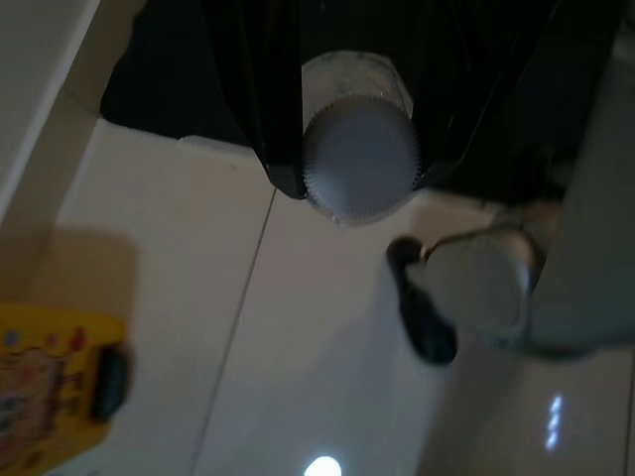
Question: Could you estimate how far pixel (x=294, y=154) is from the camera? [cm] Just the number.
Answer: 7.9

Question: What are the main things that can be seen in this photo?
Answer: In view are dark gripper jaws, a round pale cap, a yellow item with colourful markings, a blurry grey-white object, a dark elongated object and a pale tiled floor.

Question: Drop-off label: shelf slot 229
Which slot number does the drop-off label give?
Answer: The label gives slot 229.

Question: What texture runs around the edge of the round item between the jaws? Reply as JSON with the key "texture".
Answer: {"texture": "fine ridges"}

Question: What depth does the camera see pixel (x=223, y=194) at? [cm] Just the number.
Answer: 61.8

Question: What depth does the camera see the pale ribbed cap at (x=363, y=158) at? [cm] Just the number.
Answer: 8.6

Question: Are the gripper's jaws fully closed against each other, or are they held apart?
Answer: The jaws are held apart, with an object between them.

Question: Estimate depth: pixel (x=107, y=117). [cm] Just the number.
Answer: 65.2

